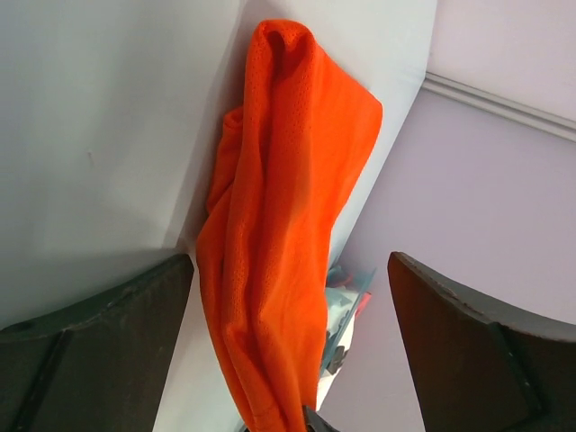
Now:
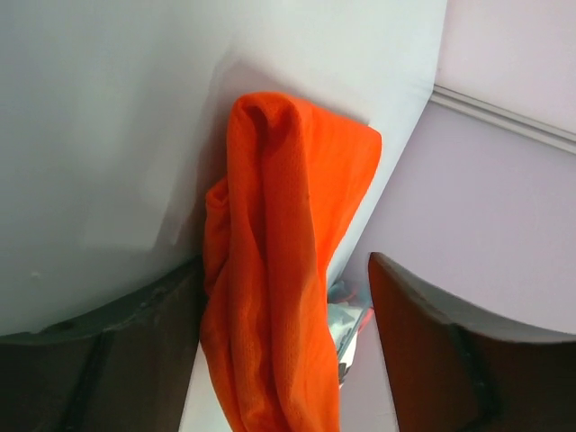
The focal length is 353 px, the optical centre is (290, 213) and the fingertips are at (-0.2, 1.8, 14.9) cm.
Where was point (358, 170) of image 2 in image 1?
[360, 135]
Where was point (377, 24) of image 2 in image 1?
out of view
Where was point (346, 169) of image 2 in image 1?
[350, 129]
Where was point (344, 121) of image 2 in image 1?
[350, 78]
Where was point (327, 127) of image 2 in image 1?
[335, 77]
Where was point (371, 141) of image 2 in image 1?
[372, 108]
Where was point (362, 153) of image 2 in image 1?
[364, 117]
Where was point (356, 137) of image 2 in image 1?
[360, 98]
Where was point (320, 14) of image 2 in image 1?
out of view
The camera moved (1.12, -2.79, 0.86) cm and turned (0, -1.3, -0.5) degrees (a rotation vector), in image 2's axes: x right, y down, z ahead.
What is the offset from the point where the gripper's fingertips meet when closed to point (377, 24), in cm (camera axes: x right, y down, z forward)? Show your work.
Match in image 1: out of view, so can't triangulate
Estimated depth ≈ 20.9 cm
Right of the camera = (x − centre x) × depth / focal length = (377 − 290) × 20.9 / 353 = 5.2 cm
Down from the camera = (y − centre y) × depth / focal length = (24 − 213) × 20.9 / 353 = -11.2 cm
Offset = (right, down, depth) − fingertips = (5.2, -11.2, 20.9) − (-0.2, 1.8, 14.9) = (5.4, -13.0, 6.0) cm
Would the fingertips close on that exact spot? no
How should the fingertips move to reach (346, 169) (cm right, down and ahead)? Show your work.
Match in image 1: (350, 129)
Lens distortion: small
Corrected for the turn = (350, 129) rotated by (0, 1.3, 0.5) degrees = (359, 129)
Parallax in y = 129 − 169 = -40 px
Pixels from centre = 129 − 213 = -84 px
Depth = (focal length × move down − pixels from centre × move ahead) / parallax = (353 × (-2.79) − (-84) × 0.86) / (-40) = (-984.87 − (-72.24)) / (-40) = -912.63 / (-40) = 22.8 cm
Right of the camera = (x − centre x) × depth / focal length = (346 − 290) × 22.8 / 353 = 3.6 cm
Down from the camera = (y − centre y) × depth / focal length = (169 − 213) × 22.8 / 353 = -2.8 cm
Offset = (right, down, depth) − fingertips = (3.6, -2.8, 22.8) − (-0.2, 1.8, 14.9) = (3.8, -4.6, 7.9) cm
Would the fingertips close on that exact spot? no
